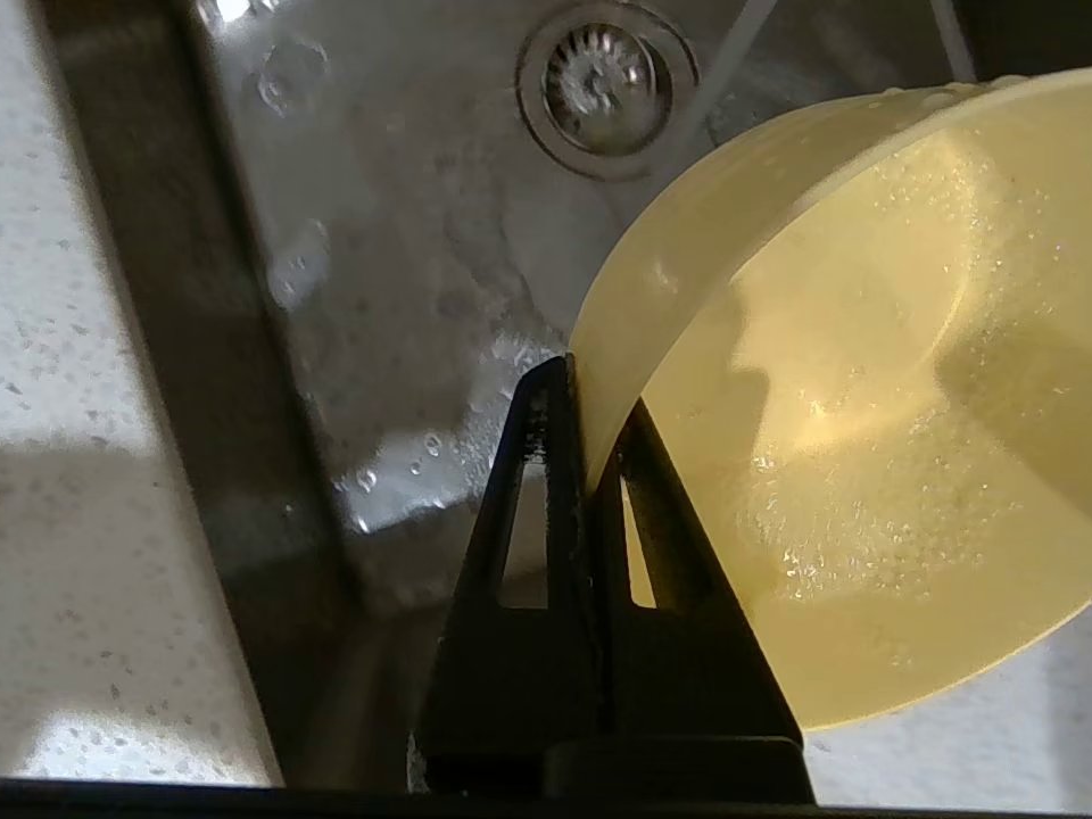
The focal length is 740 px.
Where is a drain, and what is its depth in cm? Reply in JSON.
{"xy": [604, 69], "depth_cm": 46.6}
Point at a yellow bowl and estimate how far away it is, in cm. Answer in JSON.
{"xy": [902, 308], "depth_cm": 16.1}
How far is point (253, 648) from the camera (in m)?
0.233
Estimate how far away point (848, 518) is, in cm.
17.0
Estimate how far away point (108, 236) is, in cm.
22.4
